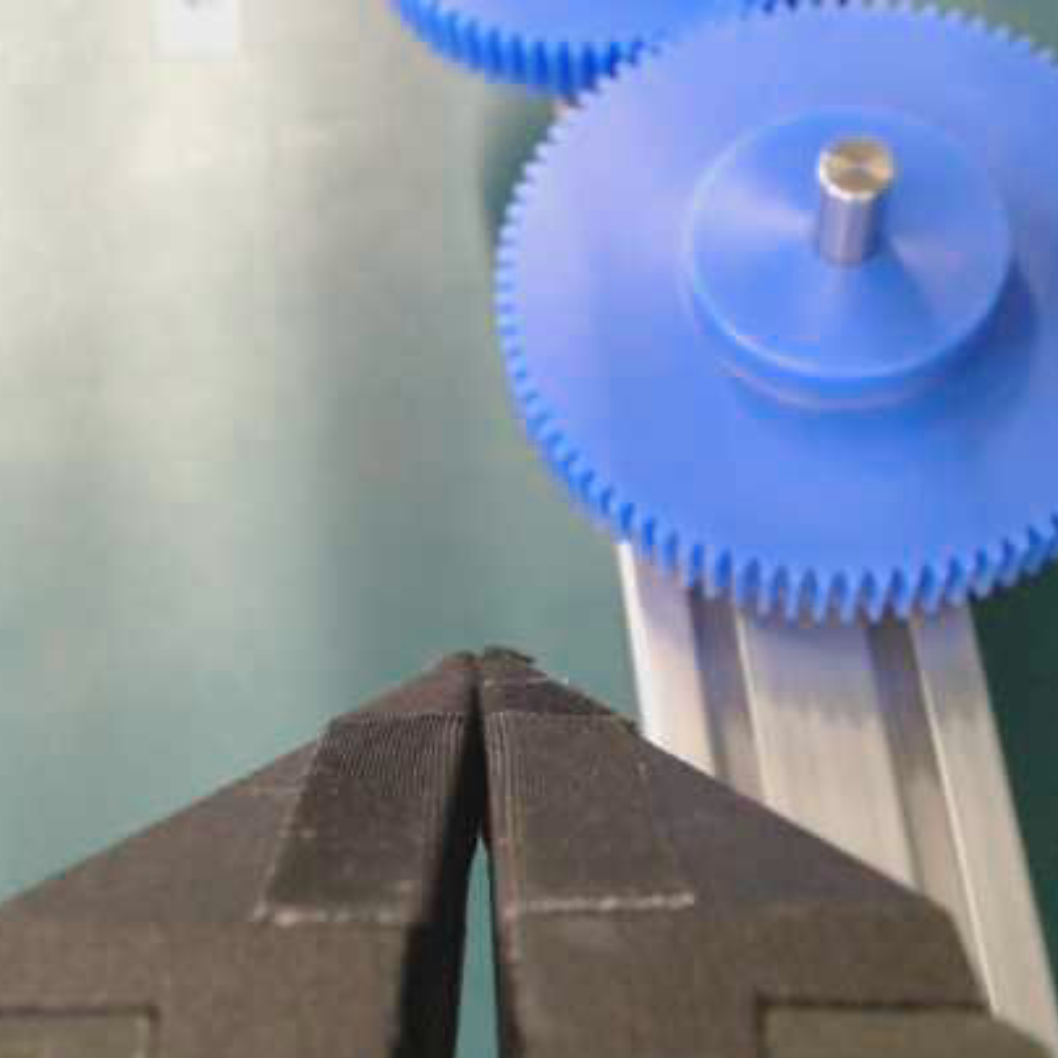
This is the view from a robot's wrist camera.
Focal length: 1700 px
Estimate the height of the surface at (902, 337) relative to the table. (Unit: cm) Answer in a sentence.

The surface at (902, 337) is 6 cm above the table.

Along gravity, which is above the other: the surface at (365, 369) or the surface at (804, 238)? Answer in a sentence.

Of the surface at (365, 369) and the surface at (804, 238), the surface at (804, 238) is higher.

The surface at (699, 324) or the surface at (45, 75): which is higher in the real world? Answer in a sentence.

The one that's higher is the surface at (699, 324).

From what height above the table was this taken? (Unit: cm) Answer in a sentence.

The camera is 30 cm above the table.

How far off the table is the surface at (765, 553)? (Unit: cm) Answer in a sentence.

Measured up from the table, the surface at (765, 553) is at 5 cm.

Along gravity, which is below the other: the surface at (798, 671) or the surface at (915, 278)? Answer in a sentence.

The one that's lower is the surface at (798, 671).

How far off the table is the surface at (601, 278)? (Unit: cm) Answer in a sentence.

Relative to the table, the height of the surface at (601, 278) is 5 cm.

